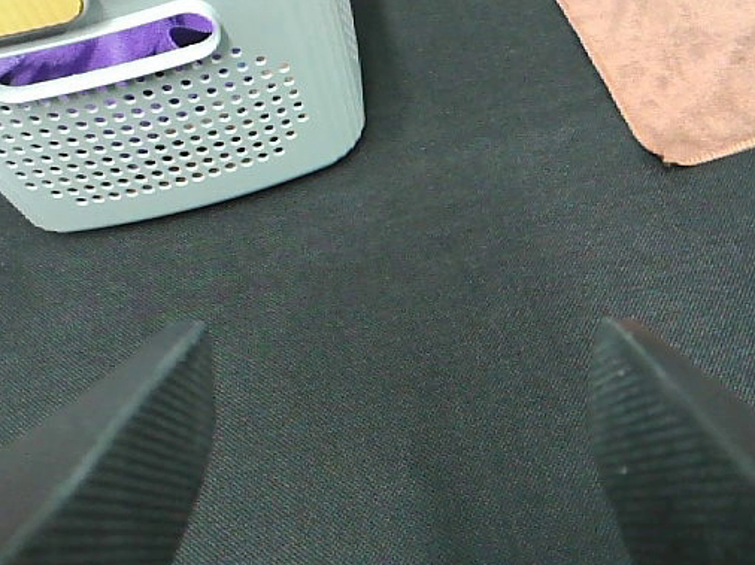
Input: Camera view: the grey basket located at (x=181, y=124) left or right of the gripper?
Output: left
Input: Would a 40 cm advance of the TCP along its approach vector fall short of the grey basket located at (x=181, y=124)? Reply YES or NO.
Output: NO
